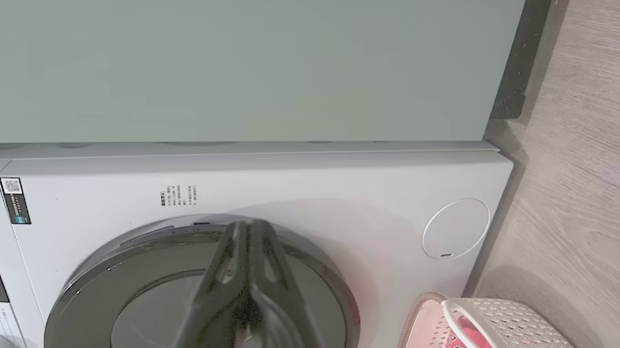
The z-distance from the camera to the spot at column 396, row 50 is 513 millimeters.
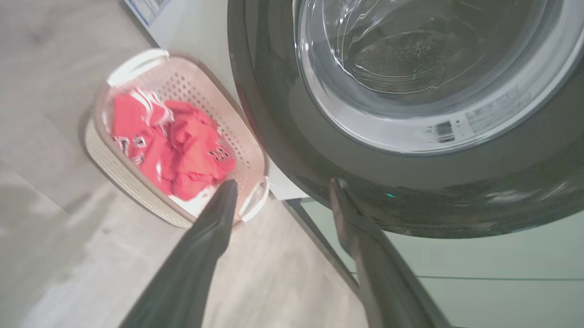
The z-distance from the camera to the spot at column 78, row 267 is 349 millimeters.
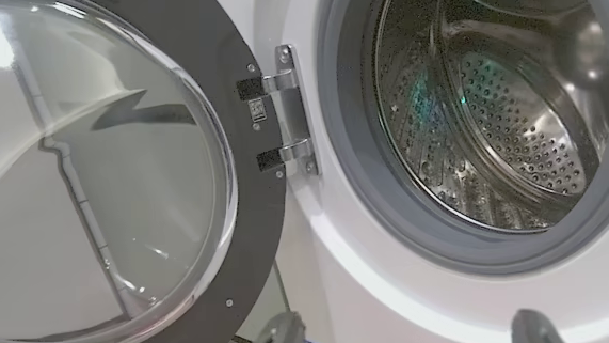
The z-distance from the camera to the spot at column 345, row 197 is 634 millimeters.
